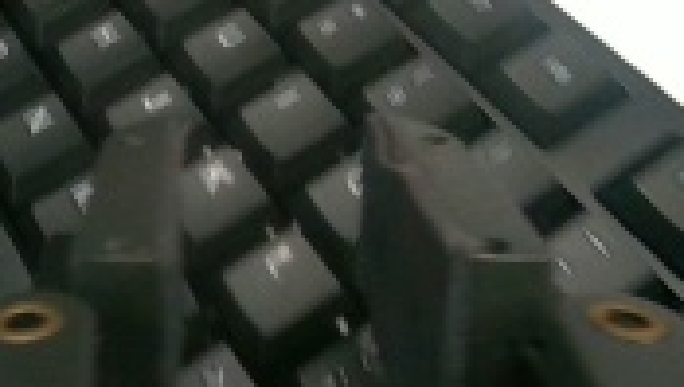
What's the extra depth of the spot at [537, 41] beyond the spot at [564, 236] in centimetres? No need to be exact.
around 2 cm

Give an estimate of the distance between the spot at [537, 41] and the spot at [564, 236]. In centimetres, please. No need to be exact.
around 4 cm

Find the depth of the spot at [549, 9]. In centimetres, please. No need to be exact.
around 16 cm

What's nearer the camera in this picture, the spot at [173, 248] or the spot at [345, 295]?
the spot at [173, 248]

From this vantage point, how far off is the spot at [506, 353] in centimetres? No need to be exact.
around 8 cm

